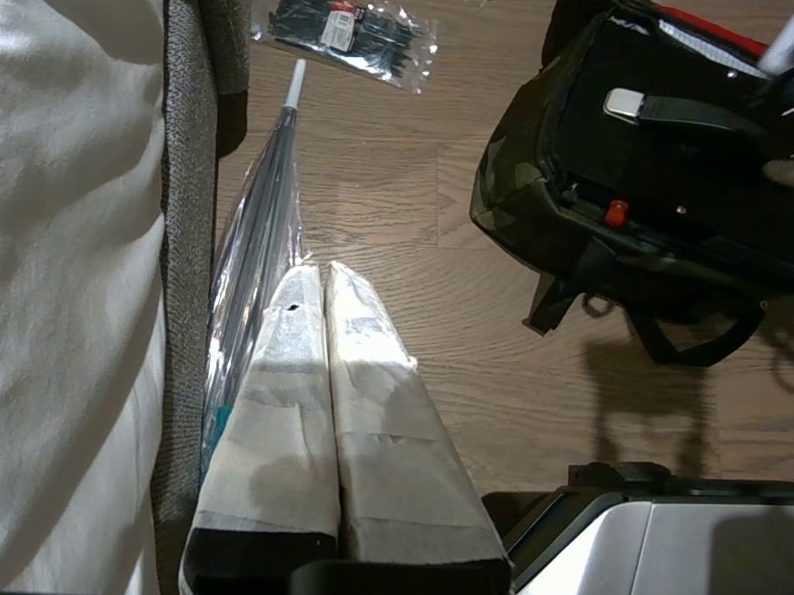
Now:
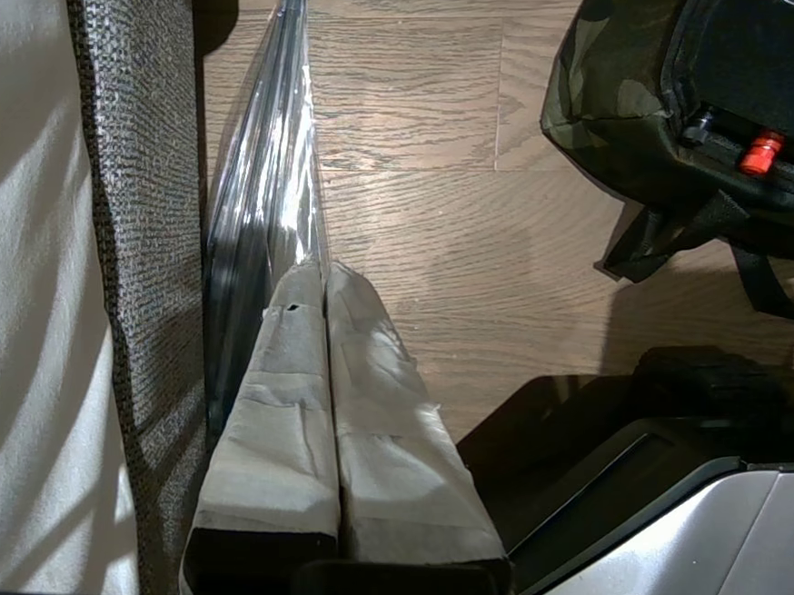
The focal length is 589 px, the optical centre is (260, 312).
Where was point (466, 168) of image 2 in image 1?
[416, 244]
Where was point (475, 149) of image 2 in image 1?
[422, 231]
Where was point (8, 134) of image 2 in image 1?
[142, 45]
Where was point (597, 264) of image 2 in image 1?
[524, 321]
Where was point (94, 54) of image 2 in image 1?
[171, 65]
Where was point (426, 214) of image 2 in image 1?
[387, 278]
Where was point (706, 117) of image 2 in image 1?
[574, 184]
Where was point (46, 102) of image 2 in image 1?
[153, 55]
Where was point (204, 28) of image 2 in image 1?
[222, 139]
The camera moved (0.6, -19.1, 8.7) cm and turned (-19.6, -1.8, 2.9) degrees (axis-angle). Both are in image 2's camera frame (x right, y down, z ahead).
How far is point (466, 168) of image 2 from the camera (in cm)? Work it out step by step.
In image 1: (416, 244)
Lens distortion: small
Without the rotation = (416, 244) rotated by (19.6, 1.8, -2.9) degrees = (445, 11)
Shift in y = 11 - 168 = -157 px
Pixels from centre = 11 - 312 = -301 px
Depth = (focal length * move down - pixels from centre * move ahead) / shift = (589 * (-19.1) - (-301) * 8.7) / (-157) = (-11249.9 - (-2618.7)) / (-157) = -8631.2 / (-157) = 55.0 cm
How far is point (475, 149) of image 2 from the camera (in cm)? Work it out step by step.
In image 1: (422, 231)
Lens distortion: small
Without the rotation = (422, 231) rotated by (19.6, 1.8, -2.9) degrees = (453, -6)
Shift in y = -6 - 149 = -155 px
Pixels from centre = -6 - 312 = -318 px
Depth = (focal length * move down - pixels from centre * move ahead) / shift = (589 * (-19.1) - (-318) * 8.7) / (-155) = (-11249.9 - (-2766.6)) / (-155) = -8483.3 / (-155) = 54.7 cm
